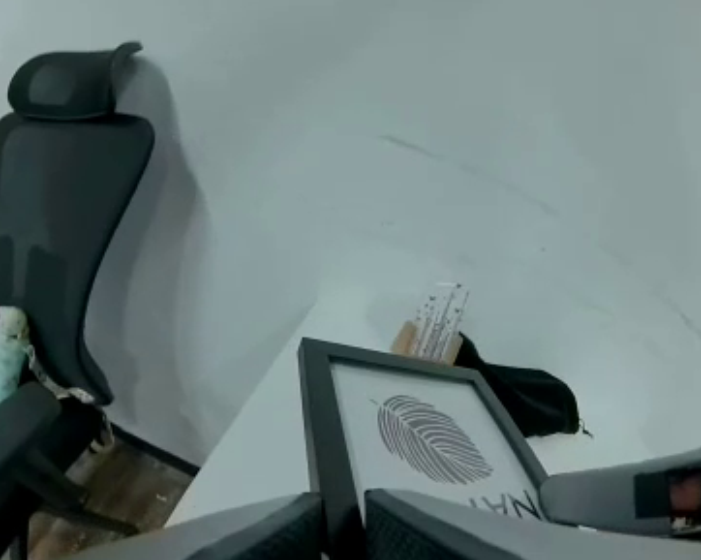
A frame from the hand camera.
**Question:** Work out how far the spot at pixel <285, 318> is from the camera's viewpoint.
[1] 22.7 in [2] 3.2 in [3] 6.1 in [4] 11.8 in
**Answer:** [1]

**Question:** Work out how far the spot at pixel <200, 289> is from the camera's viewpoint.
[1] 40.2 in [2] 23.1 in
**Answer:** [2]

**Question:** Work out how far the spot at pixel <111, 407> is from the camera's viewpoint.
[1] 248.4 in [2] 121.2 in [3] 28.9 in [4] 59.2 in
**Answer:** [3]

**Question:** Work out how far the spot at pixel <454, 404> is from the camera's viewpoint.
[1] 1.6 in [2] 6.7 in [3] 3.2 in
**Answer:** [2]

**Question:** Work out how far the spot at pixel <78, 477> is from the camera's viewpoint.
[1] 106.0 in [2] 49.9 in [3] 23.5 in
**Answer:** [3]

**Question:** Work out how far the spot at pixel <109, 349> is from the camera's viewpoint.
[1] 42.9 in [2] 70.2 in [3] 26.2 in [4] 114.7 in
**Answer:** [3]

